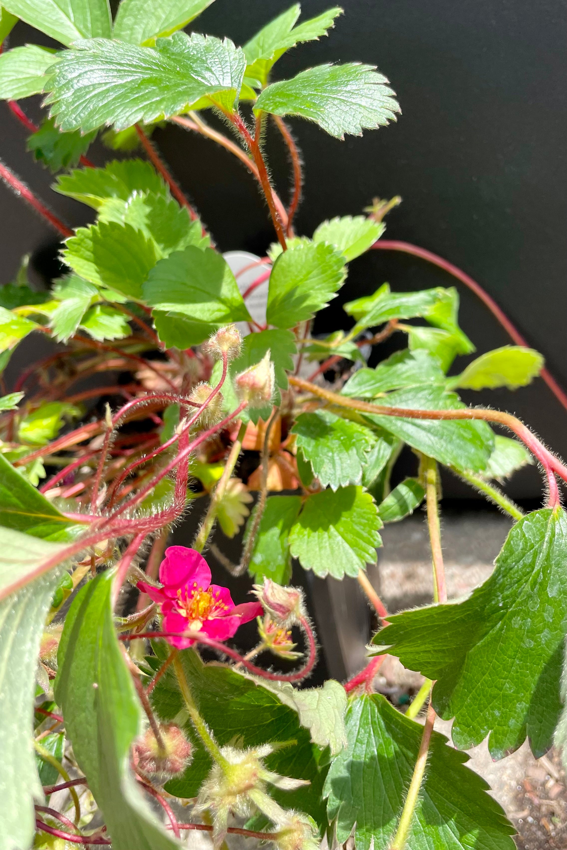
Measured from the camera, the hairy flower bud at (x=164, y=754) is 15.8 cm away.
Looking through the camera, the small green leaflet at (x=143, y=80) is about 17.2 cm away.
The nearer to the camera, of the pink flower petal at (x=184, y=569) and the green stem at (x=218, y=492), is the pink flower petal.
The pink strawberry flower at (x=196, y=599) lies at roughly 17.4 cm from the camera.
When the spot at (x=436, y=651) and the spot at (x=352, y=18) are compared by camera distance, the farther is the spot at (x=352, y=18).
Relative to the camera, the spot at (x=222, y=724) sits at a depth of 18.4 cm.
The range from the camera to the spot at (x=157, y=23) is 21.7 cm.
